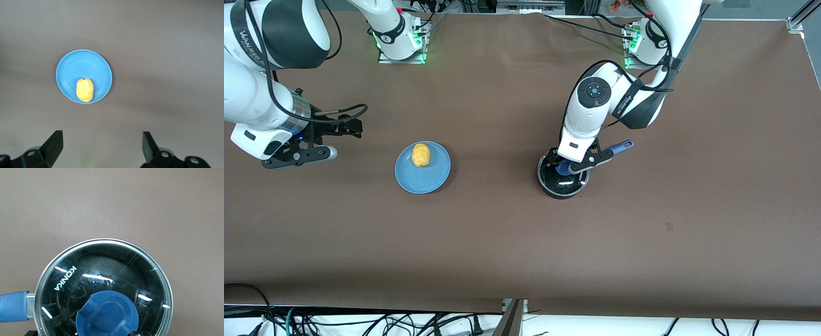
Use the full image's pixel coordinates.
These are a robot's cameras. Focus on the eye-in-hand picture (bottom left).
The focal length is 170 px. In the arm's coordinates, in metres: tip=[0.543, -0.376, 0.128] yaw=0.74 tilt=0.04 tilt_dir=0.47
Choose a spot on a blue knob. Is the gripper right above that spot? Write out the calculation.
Blue knob: pixel (107, 319)
Going straight down, the gripper lands at: (89, 333)
Gap right in the picture ≈ 0.017 m
Gap up in the picture ≈ 0.011 m
Picture right, in the arm's axes = (cos(yaw), sin(yaw)) = (cos(0.74), sin(0.74)) = (0.738, 0.674)
Picture up, in the arm's axes = (-sin(yaw), cos(yaw)) = (-0.674, 0.738)
Move = gap right × picture right + gap up × picture up = 0.017 × (0.738, 0.674) + 0.011 × (-0.674, 0.738) = (0.005, 0.020) m
Goal = tip + move = (0.543, -0.376) + (0.005, 0.020) = (0.548, -0.356) m
Length of the move = √(0.005² + 0.020²) = 0.021 m
Lined up (within 0.02 m)? 0.021 ≥ 0.02, so no
